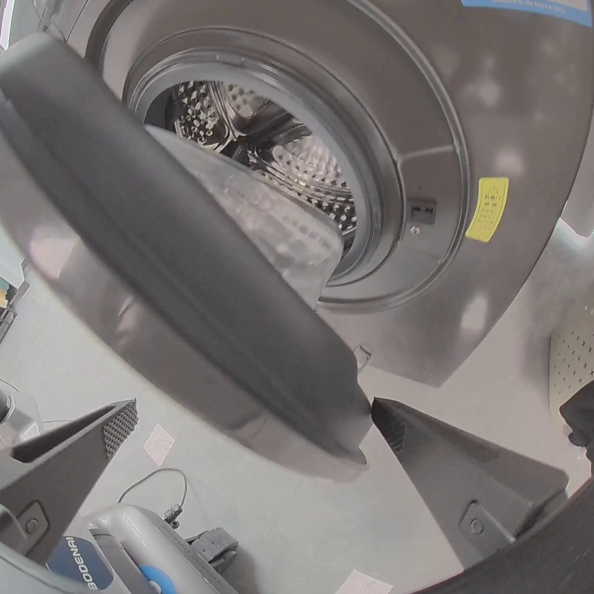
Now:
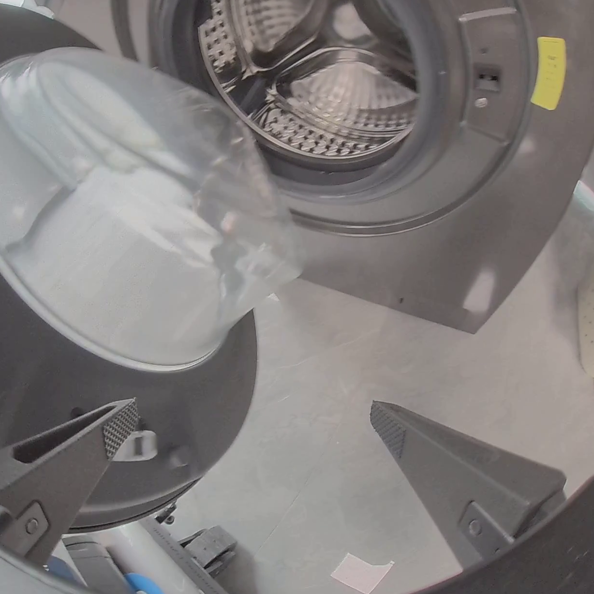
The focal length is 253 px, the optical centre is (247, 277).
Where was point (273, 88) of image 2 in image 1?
[255, 152]
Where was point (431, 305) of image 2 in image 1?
[396, 362]
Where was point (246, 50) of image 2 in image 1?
[230, 116]
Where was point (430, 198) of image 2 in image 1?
[378, 291]
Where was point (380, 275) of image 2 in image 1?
[348, 336]
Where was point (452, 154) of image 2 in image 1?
[392, 263]
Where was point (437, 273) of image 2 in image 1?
[395, 342]
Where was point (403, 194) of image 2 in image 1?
[354, 285]
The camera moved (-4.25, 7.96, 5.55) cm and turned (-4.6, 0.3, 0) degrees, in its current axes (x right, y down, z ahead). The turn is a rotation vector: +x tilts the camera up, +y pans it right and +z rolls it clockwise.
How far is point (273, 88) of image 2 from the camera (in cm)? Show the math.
Same point in image 1: (255, 152)
Lens distortion: too large to triangulate
Estimated depth ≈ 49.0 cm
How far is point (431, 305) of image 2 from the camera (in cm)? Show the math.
Same point in image 1: (396, 362)
Lens distortion: too large to triangulate
Estimated depth ≈ 38.9 cm
